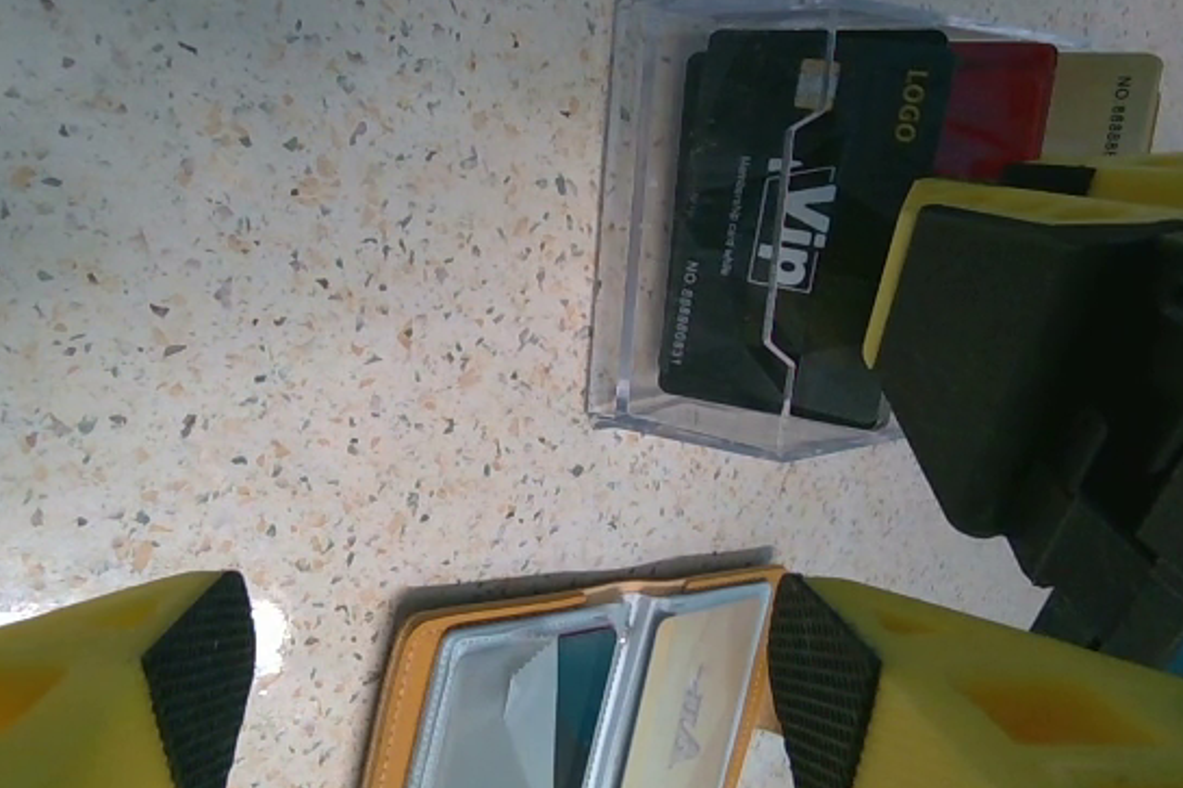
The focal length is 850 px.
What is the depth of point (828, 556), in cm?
31.8
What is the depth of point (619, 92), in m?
0.203
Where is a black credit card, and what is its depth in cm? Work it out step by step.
Pixel: (756, 81)
Opposite edges: (766, 408), (825, 33)
Span in the image = √((825 − 766)² + (408 − 33)²) = 380 px
Actual span ≈ 8.5 cm
Distance = focal length × actual span ÷ span in the image = 850 × 8.5 ÷ 380 = 19.0 cm
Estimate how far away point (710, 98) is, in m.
0.199
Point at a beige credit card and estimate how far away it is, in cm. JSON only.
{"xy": [704, 650], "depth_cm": 25.4}
